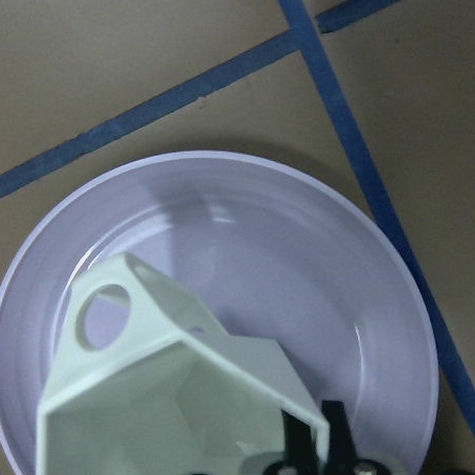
### Ignoring left-right and up-down, how far ahead of the fingers along the gripper's axis is the plate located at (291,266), in centimeters? Format: JSON
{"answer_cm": 6.8}

### Vertical misalignment, gripper frame, to the plate: how much and which way, in centimeters? Format: JSON Use signs: + is up.
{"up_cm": 4.4}

